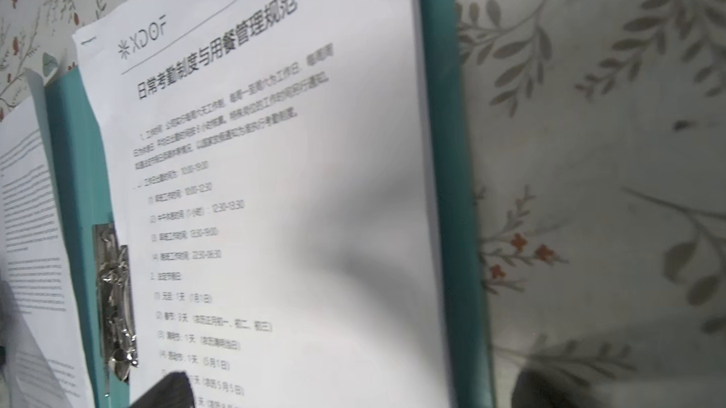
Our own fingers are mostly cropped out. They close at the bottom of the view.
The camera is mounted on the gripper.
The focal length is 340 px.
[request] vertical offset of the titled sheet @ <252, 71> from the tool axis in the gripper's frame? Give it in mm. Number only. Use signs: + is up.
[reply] 69
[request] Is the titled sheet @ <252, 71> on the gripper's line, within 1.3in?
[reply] no
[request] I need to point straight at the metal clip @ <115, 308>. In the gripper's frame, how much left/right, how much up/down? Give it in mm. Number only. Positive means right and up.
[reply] [-148, -67]
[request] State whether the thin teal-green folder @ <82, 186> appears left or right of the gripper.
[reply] left
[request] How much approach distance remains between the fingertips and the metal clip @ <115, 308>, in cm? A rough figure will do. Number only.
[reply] 10
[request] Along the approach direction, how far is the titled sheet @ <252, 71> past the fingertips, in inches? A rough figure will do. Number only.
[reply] 3
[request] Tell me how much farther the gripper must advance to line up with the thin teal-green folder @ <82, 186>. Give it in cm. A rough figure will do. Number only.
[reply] 16
